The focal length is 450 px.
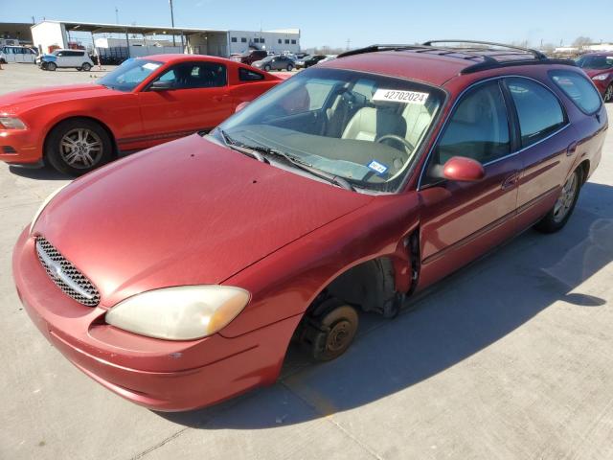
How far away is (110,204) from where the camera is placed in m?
2.24

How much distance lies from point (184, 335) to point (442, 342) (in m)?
1.60

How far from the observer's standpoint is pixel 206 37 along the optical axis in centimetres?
6375

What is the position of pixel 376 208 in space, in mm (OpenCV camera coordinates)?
(344, -105, 2201)

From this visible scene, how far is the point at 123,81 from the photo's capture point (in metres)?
5.93

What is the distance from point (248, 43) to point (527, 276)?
69.7 metres

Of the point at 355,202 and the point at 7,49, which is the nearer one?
the point at 355,202

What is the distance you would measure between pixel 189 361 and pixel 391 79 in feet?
6.61

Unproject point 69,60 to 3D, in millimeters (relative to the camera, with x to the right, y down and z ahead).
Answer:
(-19601, -13978, 37250)

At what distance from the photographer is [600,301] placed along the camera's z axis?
3082 millimetres

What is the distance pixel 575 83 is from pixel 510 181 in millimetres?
1748

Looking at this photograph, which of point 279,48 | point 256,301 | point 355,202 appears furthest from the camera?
point 279,48

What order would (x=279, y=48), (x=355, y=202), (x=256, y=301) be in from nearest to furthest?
(x=256, y=301)
(x=355, y=202)
(x=279, y=48)

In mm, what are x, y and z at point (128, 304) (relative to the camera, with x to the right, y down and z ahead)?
(-681, 284, 1727)

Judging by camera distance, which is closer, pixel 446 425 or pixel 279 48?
pixel 446 425

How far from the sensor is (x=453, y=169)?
2.34 m

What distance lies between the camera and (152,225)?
2041 mm

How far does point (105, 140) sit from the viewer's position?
551 cm

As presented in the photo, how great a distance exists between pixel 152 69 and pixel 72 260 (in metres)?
4.64

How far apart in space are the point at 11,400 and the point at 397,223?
203cm

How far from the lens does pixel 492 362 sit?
2.49m

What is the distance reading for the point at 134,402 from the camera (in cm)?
182

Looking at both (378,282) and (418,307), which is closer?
(378,282)
